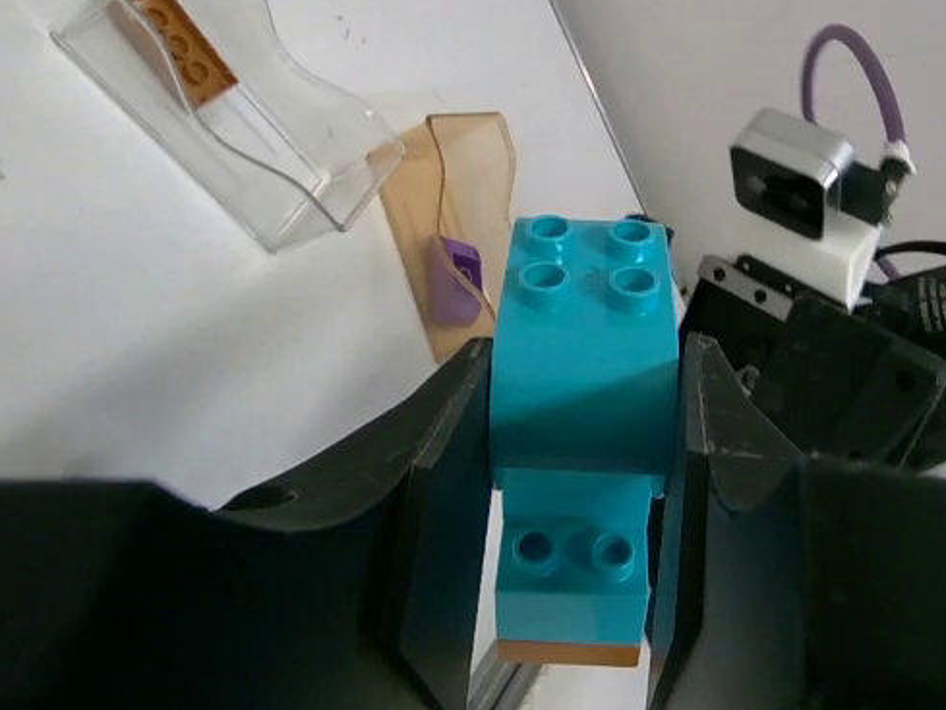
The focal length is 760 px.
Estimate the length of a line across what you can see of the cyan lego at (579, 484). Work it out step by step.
Real span ~ 9.3 cm
Edge pixels: (571, 662), (592, 221)
Span in pixels = sqrt((592 - 571)**2 + (662 - 221)**2) = 441 px
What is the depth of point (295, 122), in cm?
47.2
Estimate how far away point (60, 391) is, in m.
0.331
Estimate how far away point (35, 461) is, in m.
0.317
